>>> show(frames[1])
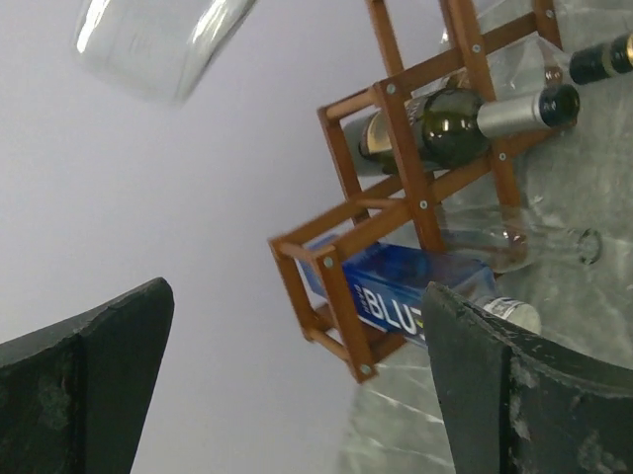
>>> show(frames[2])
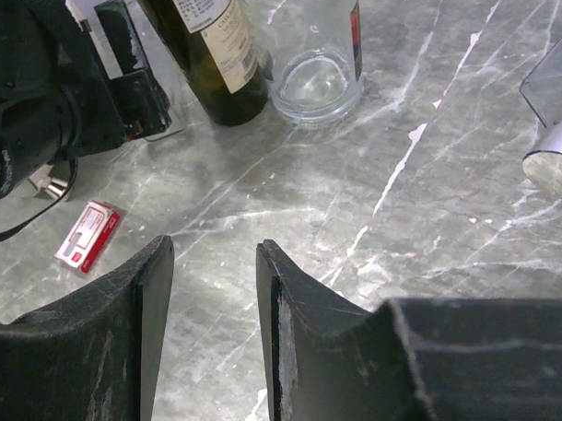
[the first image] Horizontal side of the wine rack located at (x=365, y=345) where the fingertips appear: left
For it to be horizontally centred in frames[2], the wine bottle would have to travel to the right.
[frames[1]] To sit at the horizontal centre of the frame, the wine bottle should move left.
